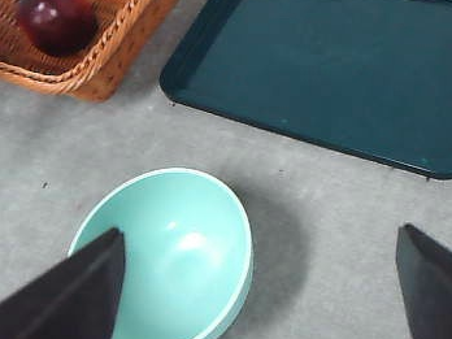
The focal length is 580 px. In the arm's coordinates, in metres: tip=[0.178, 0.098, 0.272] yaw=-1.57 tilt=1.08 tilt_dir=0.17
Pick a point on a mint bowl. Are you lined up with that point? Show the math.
Mint bowl: pixel (168, 264)
Going straight down, the gripper lands: below the picture
Error right in the picture ~ -0.141 m
Error up in the picture ~ 0.116 m
Picture right, in the arm's axes = (cos(yaw), sin(yaw)) = (cos(-1.57), sin(-1.57)) = (0.001, -1.000)
Picture up, in the arm's axes = (-sin(yaw), cos(yaw)) = (1.000, 0.001)
Move = error right * picture right + error up * picture up = -0.141 * (0.001, -1.000) + 0.116 * (1.000, 0.001) = (0.116, 0.141) m
New position = tip + move = (0.178, 0.098) + (0.116, 0.141) = (0.294, 0.239) m
Distance to move = sqrt(0.116**2 + 0.141**2) = 0.183 m
Lined up (within 0.02 m)? 0.183 >= 0.02, so no
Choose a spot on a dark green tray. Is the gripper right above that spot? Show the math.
Dark green tray: pixel (346, 61)
Going straight down, the gripper lands: below the picture
Error right in the picture ~ -0.001 m
Error up in the picture ~ 0.265 m
Picture right, in the arm's axes = (cos(yaw), sin(yaw)) = (cos(-1.57), sin(-1.57)) = (0.001, -1.000)
Picture up, in the arm's axes = (-sin(yaw), cos(yaw)) = (1.000, 0.001)
Move = error right * picture right + error up * picture up = -0.001 * (0.001, -1.000) + 0.265 * (1.000, 0.001) = (0.265, 0.001) m
New position = tip + move = (0.178, 0.098) + (0.265, 0.001) = (0.443, 0.099) m
Distance to move = sqrt(0.265**2 + 0.001**2) = 0.265 m
Lined up (within 0.02 m)? 0.265 >= 0.02, so no
